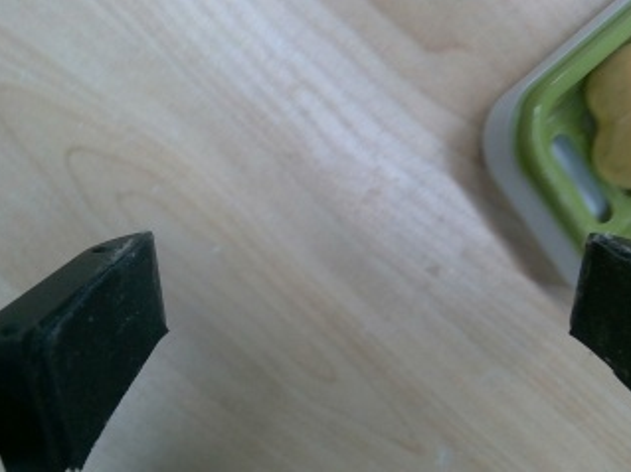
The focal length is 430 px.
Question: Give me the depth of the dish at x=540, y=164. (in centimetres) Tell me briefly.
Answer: The distance from the camera to the dish at x=540, y=164 is 13.2 cm.

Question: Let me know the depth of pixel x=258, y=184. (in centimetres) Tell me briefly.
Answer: In this image, the depth of pixel x=258, y=184 is roughly 16.0 cm.

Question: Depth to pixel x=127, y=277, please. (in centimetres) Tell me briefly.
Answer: Relative to the camera, pixel x=127, y=277 sits at a depth of 8.0 cm.

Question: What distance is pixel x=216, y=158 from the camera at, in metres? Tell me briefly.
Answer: The distance from the camera to pixel x=216, y=158 is 0.157 m.

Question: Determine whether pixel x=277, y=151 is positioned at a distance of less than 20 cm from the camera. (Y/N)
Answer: Y.

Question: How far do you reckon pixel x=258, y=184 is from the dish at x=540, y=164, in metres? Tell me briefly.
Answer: The distance from pixel x=258, y=184 to the dish at x=540, y=164 is 0.097 m.

